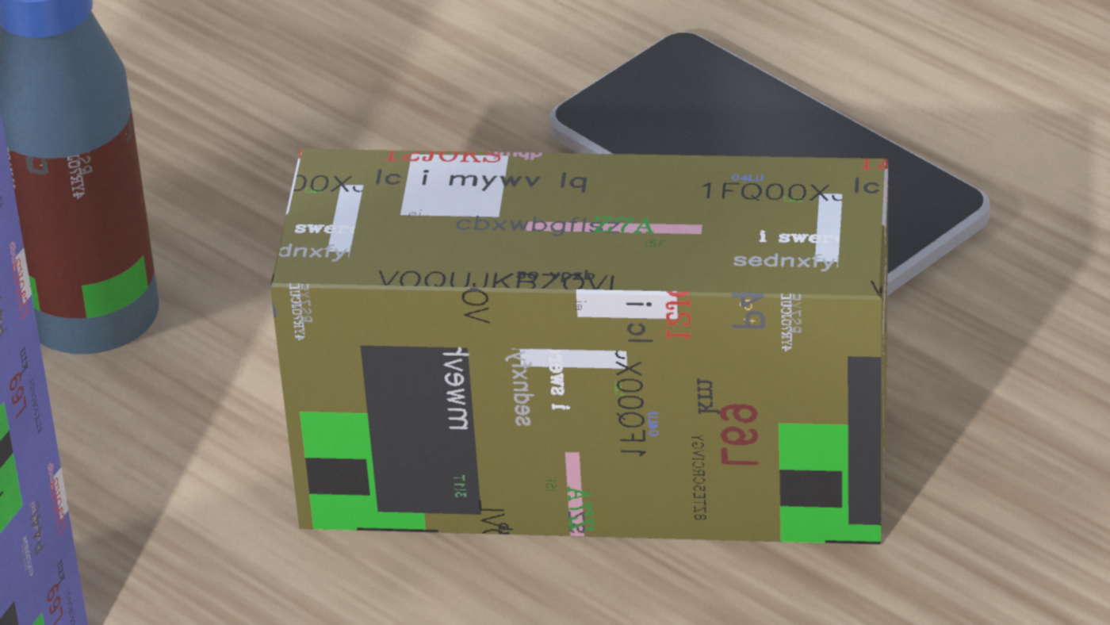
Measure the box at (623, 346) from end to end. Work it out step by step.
True size: about 17.7 cm
Edge pixels: (276, 340), (886, 351)
Apparent size = sqrt((886 - 276)^2 + (351 - 340)^2) = 610 px
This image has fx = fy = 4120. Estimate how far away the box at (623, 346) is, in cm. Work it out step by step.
Depth = focal length * true size / apparent size = 4120 * 17.7 / 610 = 119.5 cm
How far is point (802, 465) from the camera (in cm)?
121.1
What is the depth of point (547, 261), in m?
1.19
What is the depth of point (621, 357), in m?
1.19
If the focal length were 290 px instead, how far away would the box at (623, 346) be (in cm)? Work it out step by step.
Depth = focal length * true size / apparent size = 290 * 17.7 / 610 = 8.4 cm
